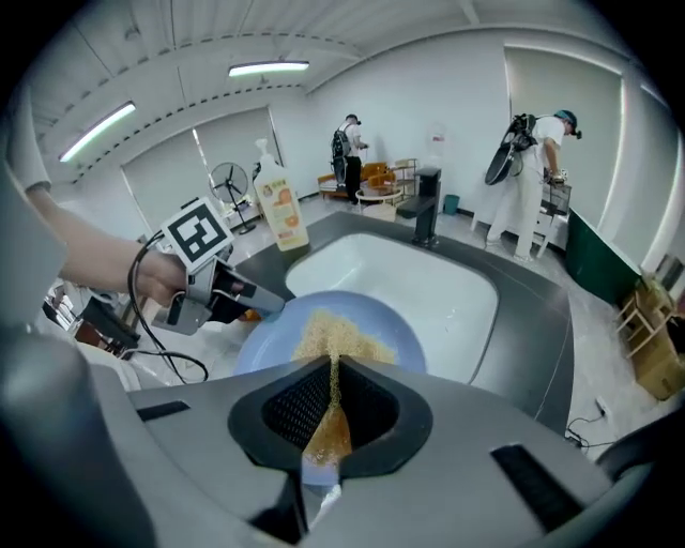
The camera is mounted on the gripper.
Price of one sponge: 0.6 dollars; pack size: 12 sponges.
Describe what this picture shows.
A wide-angle view of a bright room where a gripper works over a sink with a blue plate, while two people wearing backpacks stand in the background.

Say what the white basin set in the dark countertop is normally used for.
Washing things

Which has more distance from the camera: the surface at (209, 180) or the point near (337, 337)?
The surface at (209, 180) is further.

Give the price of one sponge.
0.6 dollars

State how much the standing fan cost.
The photo can't show its price.

